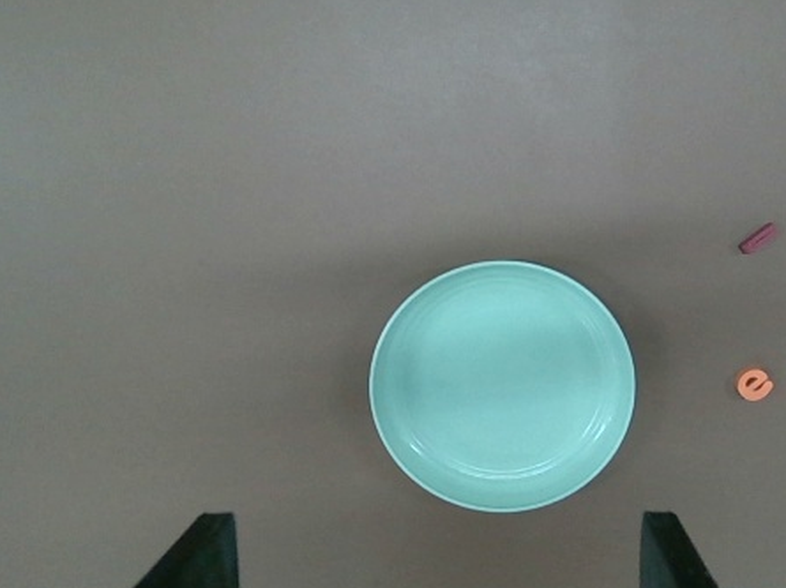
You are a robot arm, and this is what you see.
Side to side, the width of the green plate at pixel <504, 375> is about twenty centimetres.
